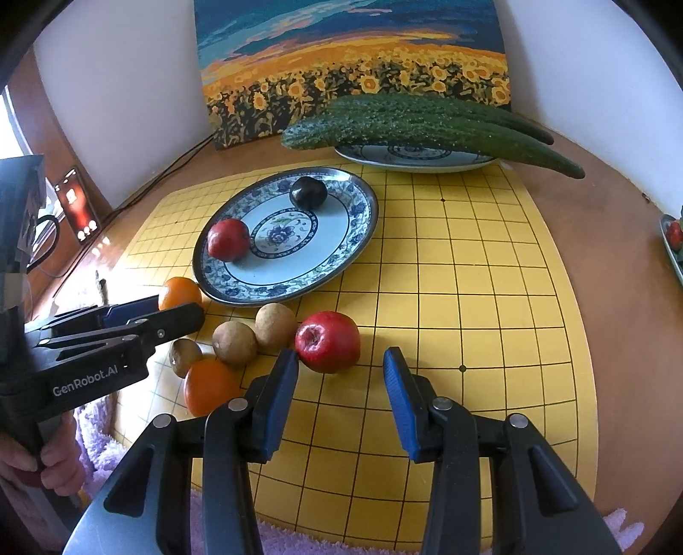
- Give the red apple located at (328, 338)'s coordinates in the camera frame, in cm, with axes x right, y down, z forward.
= [-0.6, 2.3, 11.4]
